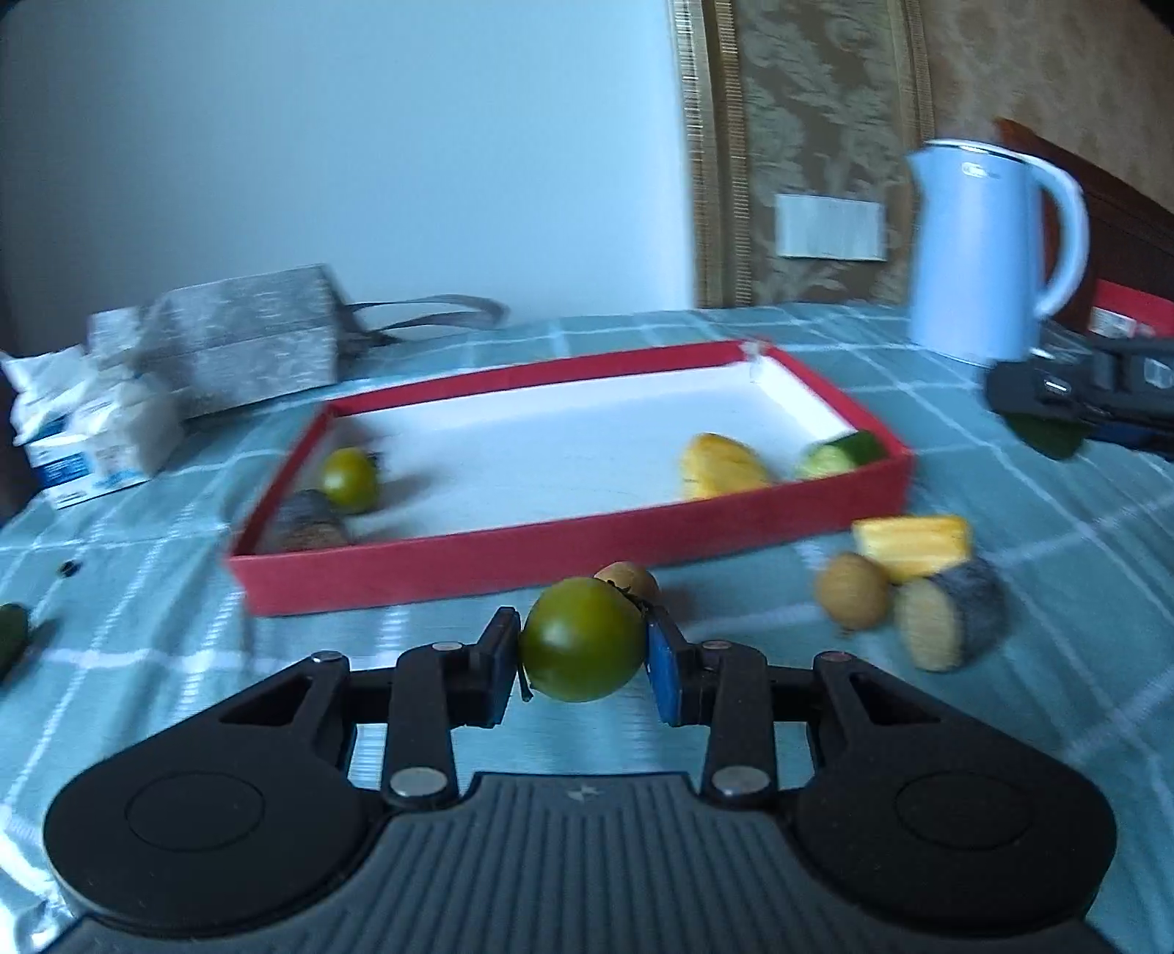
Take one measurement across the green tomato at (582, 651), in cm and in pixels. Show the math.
Actual size ≈ 3.1 cm
Endpoints: (582, 577), (582, 702)
Apparent size = 702 - 577 = 125 px
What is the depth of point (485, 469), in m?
0.310
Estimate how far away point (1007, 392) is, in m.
0.136
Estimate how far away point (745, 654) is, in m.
0.095
